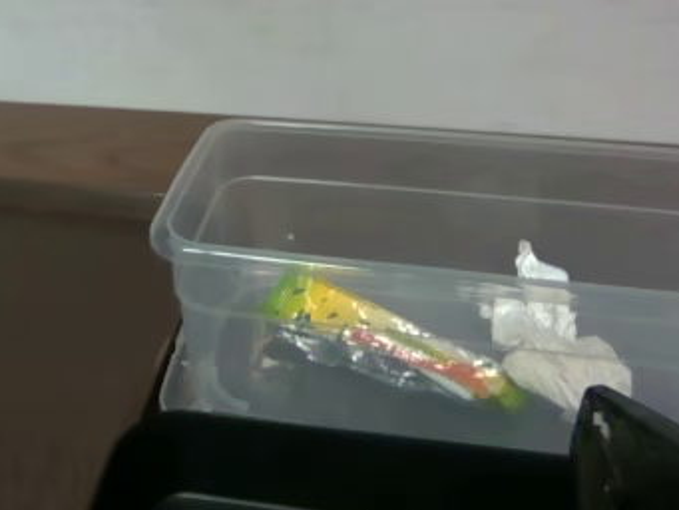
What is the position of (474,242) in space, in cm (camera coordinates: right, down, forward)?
(7.4, -0.8, 37.6)

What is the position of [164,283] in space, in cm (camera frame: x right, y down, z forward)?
(-10.6, 1.8, 38.3)

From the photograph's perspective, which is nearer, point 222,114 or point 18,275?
point 18,275

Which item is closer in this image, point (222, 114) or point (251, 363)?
point (251, 363)

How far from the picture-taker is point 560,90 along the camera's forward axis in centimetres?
58.5

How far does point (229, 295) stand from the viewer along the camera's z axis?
27.2 centimetres

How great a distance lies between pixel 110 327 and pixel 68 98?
355 millimetres

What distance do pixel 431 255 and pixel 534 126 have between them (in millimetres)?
278

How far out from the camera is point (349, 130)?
34.6cm

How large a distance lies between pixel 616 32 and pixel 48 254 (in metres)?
0.478

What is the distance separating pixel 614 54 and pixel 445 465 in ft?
1.433

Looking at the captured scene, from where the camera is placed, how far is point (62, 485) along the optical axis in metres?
0.266

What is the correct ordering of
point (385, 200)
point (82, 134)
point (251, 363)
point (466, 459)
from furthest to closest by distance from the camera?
1. point (82, 134)
2. point (385, 200)
3. point (251, 363)
4. point (466, 459)

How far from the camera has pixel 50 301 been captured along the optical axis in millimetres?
361

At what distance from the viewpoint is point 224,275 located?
263 millimetres

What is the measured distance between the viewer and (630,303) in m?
0.257

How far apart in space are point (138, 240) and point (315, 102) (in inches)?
9.77

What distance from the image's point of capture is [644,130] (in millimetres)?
602

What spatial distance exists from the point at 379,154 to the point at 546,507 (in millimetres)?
181

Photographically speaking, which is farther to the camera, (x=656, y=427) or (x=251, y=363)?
(x=251, y=363)

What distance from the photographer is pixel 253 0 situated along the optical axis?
549 millimetres

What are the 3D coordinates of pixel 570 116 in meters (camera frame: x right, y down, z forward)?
(0.200, -0.123, 0.597)

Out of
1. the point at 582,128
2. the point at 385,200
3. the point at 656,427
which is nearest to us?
the point at 656,427
